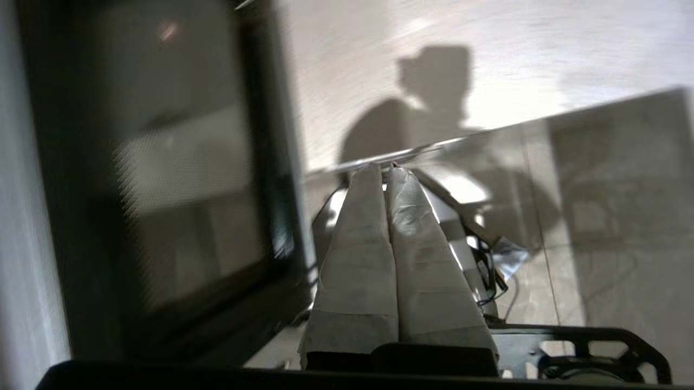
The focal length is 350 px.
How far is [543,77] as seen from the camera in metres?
0.326

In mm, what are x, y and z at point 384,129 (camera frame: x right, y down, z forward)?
(39, -72, 374)

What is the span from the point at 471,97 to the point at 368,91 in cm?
10.5

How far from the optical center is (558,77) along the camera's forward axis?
0.322 metres

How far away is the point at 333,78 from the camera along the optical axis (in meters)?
0.382

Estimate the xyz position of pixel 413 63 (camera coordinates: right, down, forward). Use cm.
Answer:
(6.8, -13.6, 35.7)

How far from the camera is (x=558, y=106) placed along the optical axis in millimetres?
325

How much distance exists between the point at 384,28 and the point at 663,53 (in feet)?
0.813

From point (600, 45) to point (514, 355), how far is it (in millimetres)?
332

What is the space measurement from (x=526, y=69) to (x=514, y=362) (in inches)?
12.60

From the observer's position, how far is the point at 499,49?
1.095 feet

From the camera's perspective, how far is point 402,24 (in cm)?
35.6

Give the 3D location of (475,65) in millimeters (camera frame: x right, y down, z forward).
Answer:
(125, -128, 341)

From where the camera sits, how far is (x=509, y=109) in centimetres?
33.8

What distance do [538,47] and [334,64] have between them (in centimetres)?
20.1

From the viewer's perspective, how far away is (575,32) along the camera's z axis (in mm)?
314

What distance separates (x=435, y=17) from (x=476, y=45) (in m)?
0.050

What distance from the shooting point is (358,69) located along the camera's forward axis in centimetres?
37.4
